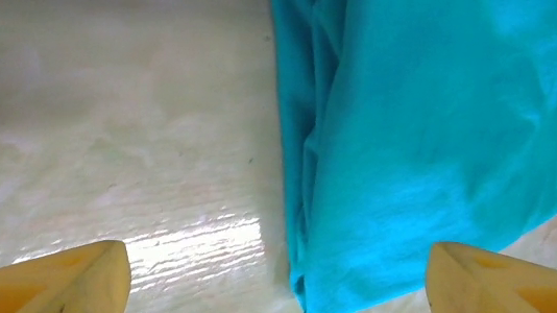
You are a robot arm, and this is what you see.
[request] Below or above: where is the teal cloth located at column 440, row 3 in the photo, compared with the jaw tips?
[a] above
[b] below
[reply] a
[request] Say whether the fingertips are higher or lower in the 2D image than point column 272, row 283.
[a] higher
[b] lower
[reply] a
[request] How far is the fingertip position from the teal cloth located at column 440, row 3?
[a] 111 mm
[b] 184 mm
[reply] a
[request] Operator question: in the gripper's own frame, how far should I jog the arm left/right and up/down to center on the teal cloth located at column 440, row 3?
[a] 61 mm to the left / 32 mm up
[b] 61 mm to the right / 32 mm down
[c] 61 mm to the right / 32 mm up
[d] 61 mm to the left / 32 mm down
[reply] c
